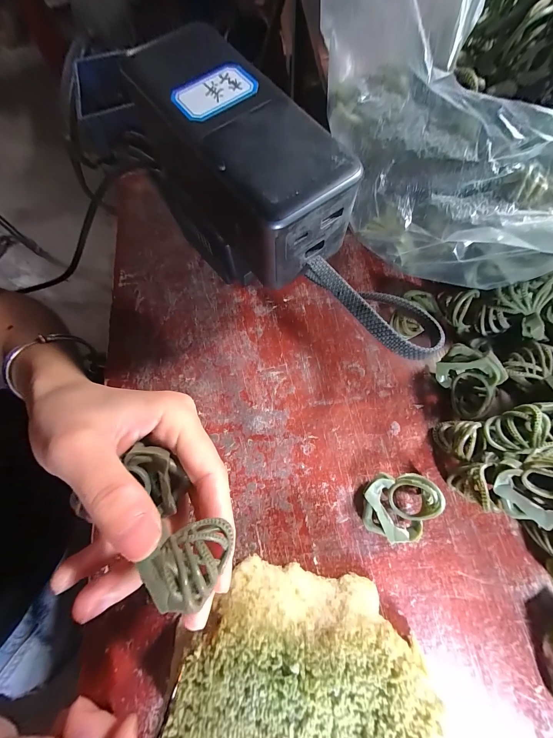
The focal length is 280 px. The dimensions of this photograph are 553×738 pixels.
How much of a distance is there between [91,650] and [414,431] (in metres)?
0.219

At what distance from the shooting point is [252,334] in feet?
0.659

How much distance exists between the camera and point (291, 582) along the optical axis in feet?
0.472

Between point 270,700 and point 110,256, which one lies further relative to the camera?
point 110,256

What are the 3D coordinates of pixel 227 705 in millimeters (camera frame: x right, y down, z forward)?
(-19, 132, 110)

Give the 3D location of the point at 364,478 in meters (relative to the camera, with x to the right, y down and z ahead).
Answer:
(0.054, 0.067, 0.172)

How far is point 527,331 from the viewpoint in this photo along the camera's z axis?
165 mm

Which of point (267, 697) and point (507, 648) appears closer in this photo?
point (267, 697)

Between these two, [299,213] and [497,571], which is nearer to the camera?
[299,213]

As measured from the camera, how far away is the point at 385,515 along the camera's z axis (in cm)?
15.5

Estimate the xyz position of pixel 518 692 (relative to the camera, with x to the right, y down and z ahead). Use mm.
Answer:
(122, 163, 141)

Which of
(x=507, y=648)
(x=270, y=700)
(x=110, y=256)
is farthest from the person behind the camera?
(x=110, y=256)

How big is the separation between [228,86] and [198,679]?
0.257 meters

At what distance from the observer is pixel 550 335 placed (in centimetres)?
16.8

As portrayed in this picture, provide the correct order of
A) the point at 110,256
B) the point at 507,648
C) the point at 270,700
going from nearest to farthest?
the point at 270,700 → the point at 507,648 → the point at 110,256

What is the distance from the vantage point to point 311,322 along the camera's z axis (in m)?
0.202

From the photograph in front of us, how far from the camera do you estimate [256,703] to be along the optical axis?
0.109 m

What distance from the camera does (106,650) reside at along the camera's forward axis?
149mm

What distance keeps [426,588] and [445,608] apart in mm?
13

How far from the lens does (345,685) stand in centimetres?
11.0

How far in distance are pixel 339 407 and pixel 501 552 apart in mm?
120

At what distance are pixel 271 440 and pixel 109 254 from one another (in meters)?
1.217

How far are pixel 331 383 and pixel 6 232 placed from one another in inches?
62.58
